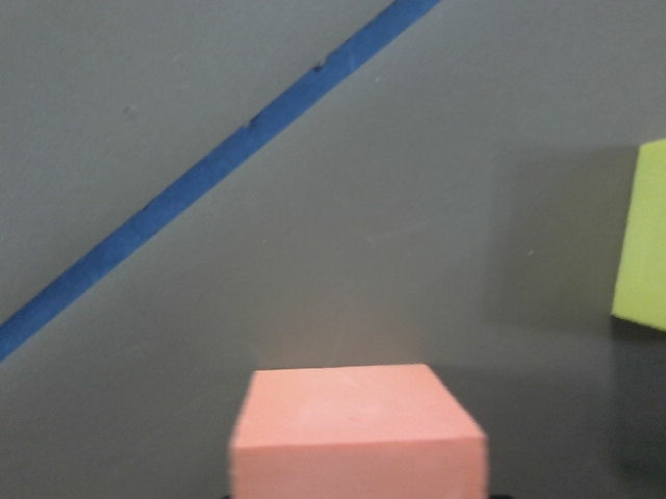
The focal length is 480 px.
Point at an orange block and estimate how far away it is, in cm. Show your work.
Position in the image: (373, 431)
Edge pixels: (233, 431), (482, 431)
Size in pixels = 482 - 233 = 249 px
Real size: about 6.1 cm
Distance = focal length * real size / size in pixels = 480 * 6.1 / 249 = 11.8 cm
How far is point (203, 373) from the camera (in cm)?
17.3
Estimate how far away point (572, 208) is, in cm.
17.4
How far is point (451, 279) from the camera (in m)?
0.174
